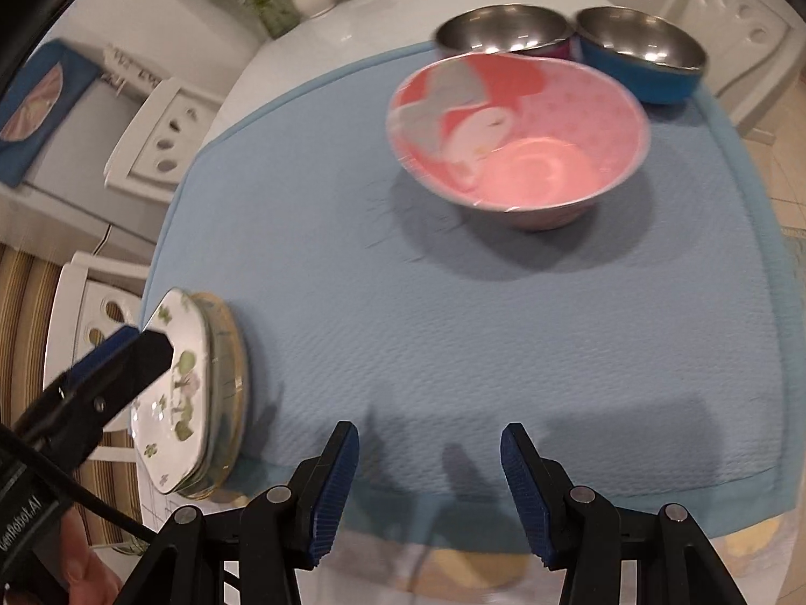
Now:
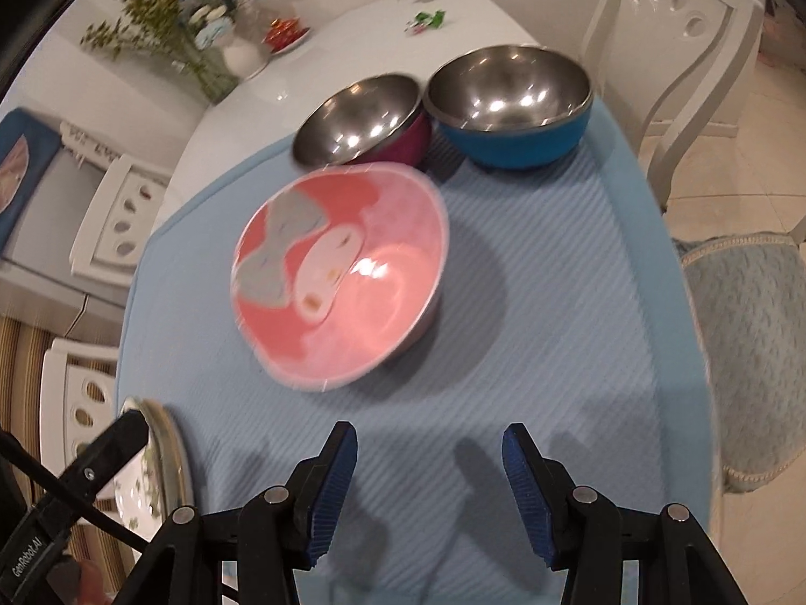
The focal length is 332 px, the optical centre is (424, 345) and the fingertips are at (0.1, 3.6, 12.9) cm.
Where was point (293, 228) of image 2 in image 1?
[452, 95]
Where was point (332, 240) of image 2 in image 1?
[486, 118]
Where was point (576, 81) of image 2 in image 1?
[695, 50]
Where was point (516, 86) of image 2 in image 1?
[642, 43]
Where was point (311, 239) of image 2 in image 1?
[467, 111]
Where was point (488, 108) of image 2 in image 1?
[619, 51]
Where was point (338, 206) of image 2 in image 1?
[499, 87]
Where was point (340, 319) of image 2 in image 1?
[491, 189]
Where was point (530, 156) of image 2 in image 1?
[656, 94]
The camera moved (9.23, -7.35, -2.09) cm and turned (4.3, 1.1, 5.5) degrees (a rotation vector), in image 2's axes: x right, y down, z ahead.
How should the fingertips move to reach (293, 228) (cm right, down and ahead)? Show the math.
In image 1: (452, 95)
Lens distortion: too large to triangulate
Estimated depth ≈ 21.3 cm
Right of the camera ≈ -9.4 cm
Down from the camera ≈ -8.4 cm
Offset = (right, down, depth) - fingertips = (-9.4, -8.4, 21.3) - (0.1, 3.6, 12.9) = (-9.5, -12.0, 8.4) cm
Would closing now pinch that exact spot? no
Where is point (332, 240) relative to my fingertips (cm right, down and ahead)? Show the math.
In image 1: (486, 118)
Lens distortion: too large to triangulate
Estimated depth ≈ 22.9 cm
Right of the camera ≈ -6.8 cm
Down from the camera ≈ -7.8 cm
Offset = (right, down, depth) - fingertips = (-6.8, -7.8, 22.9) - (0.1, 3.6, 12.9) = (-6.9, -11.4, 10.0) cm
Would closing now pinch that exact spot? no
